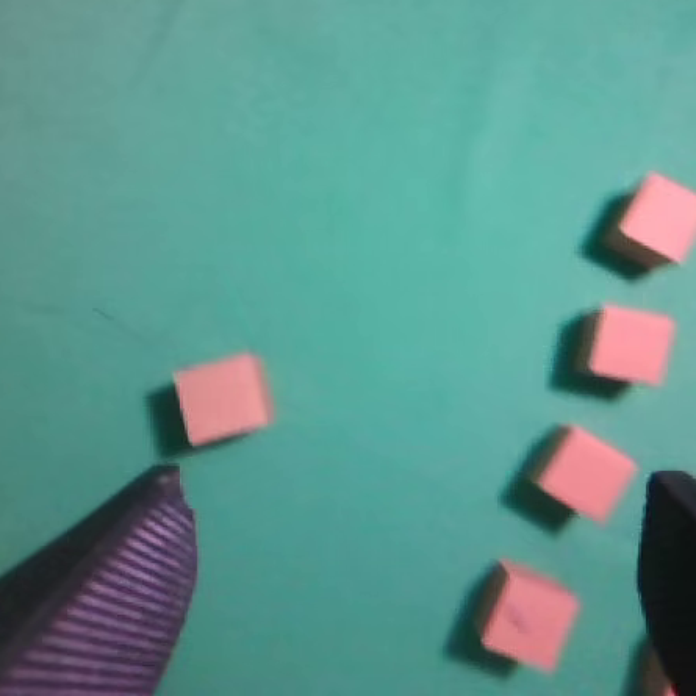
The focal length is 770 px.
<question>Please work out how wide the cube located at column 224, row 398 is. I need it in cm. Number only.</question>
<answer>3.4</answer>
